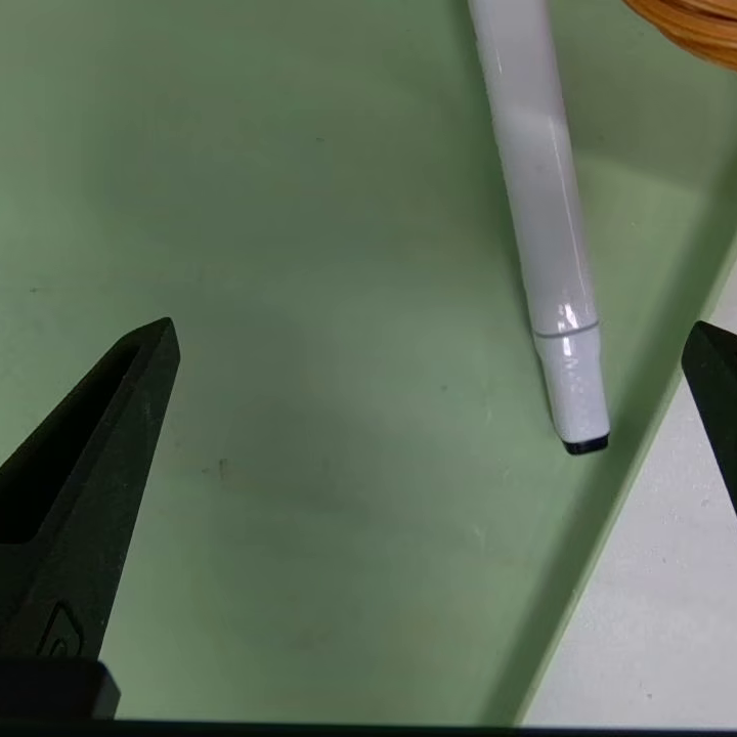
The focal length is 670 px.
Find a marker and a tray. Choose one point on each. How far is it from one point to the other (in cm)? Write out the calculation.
Marker: pixel (544, 225), depth ≈ 15.1 cm
Tray: pixel (17, 205), depth ≈ 16.9 cm
Gap in the image plane ≈ 13.0 cm
Depth gap = 16.9 - 15.1 = 1.8 cm
Total distance = √(gap in the image plane² + depth gap²) = √(13.0² + 1.8²) = 13.1 cm
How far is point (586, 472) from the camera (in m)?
0.190
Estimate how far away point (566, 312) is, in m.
0.158
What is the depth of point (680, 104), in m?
0.161
